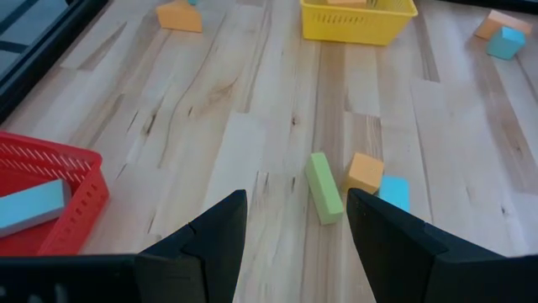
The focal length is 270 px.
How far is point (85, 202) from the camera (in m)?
0.206
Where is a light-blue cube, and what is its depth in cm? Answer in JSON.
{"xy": [507, 41], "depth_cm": 38.4}
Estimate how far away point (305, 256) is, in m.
0.235
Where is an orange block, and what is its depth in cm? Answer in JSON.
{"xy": [180, 17], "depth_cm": 36.3}
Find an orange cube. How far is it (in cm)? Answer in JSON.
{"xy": [365, 173], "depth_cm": 24.8}
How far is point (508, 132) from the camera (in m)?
0.327
